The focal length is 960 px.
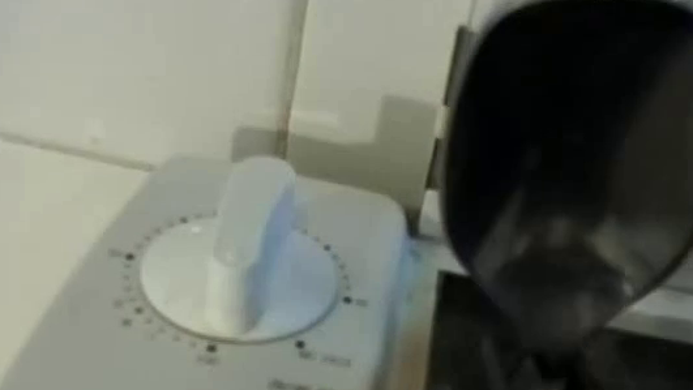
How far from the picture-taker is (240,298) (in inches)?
6.89

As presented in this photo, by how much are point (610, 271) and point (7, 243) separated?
191 mm

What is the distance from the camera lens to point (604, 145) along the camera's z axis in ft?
0.509

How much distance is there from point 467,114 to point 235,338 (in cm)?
5.9

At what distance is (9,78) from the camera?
10.04 inches

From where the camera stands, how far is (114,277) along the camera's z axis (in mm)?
188

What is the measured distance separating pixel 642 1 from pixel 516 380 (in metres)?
0.061

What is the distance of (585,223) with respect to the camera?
0.523 feet

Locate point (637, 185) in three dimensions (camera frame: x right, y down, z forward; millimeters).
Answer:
(48, -1, 157)

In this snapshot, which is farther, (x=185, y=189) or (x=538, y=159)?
(x=185, y=189)

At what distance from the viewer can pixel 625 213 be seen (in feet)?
0.518

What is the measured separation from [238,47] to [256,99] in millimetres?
14

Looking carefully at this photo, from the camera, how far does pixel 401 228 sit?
220mm

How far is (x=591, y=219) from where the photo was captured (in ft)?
0.522

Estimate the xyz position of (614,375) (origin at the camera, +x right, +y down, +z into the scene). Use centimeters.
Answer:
(4.3, 2.9, 14.9)

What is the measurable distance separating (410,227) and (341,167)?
24mm

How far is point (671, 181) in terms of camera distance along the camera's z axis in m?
0.155

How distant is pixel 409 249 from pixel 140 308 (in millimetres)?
68

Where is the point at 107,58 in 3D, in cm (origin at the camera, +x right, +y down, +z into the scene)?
(-6.0, -3.4, 24.7)
